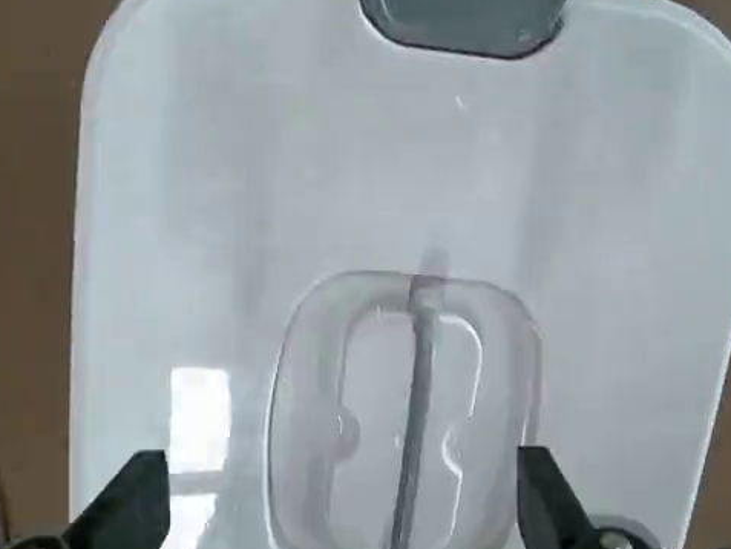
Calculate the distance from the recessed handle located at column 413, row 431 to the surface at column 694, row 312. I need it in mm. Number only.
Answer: 110
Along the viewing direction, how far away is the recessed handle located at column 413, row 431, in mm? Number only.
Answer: 218
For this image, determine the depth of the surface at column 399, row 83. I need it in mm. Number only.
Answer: 186
